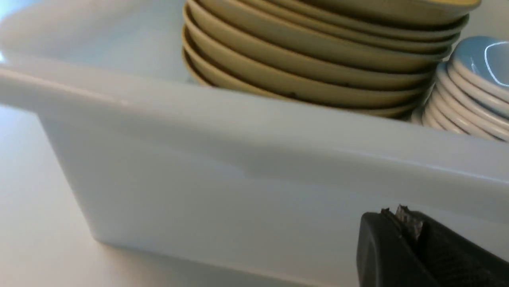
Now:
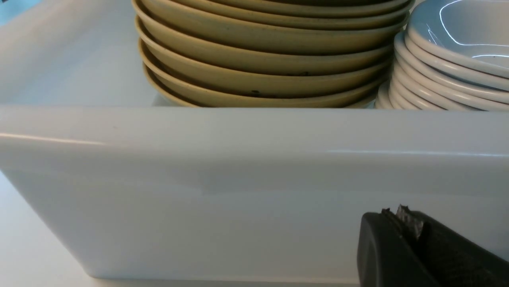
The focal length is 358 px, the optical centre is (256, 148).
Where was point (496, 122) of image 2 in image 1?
out of view
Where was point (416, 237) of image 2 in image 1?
on the gripper
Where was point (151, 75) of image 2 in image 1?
[188, 60]
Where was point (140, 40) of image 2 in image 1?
[185, 26]
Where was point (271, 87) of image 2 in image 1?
[309, 92]
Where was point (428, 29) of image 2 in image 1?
[472, 63]
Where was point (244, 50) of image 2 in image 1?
[291, 52]
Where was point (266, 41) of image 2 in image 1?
[314, 47]
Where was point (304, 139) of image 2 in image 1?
[353, 143]
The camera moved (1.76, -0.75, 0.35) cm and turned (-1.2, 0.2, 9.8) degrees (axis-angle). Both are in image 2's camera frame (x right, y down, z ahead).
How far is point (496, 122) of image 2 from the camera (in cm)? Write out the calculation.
Same point in image 1: out of view, so can't triangulate
Depth ≈ 13.9 cm
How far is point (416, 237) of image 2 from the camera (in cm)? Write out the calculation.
Same point in image 1: it moves with the camera, so can't triangulate
Depth ≈ 9.9 cm
